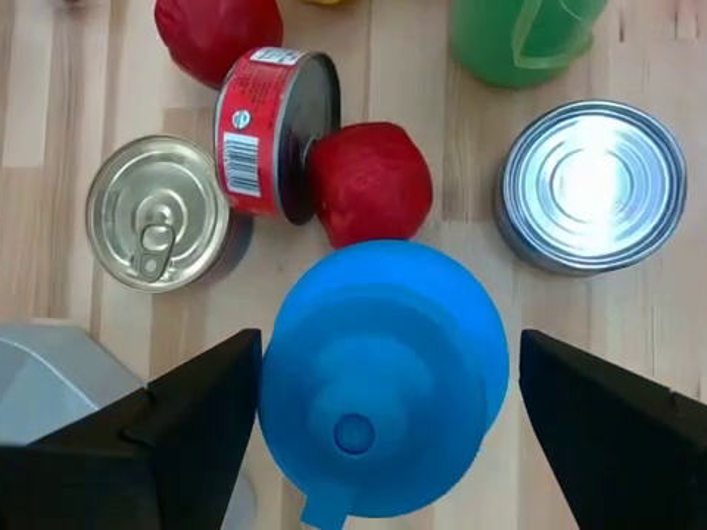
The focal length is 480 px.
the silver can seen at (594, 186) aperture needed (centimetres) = 8.3
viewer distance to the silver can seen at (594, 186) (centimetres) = 22.5
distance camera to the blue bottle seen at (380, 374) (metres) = 0.086
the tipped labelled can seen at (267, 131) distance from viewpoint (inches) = 8.0
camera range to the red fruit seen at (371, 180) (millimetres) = 210
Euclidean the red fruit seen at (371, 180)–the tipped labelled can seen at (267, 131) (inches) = 1.9
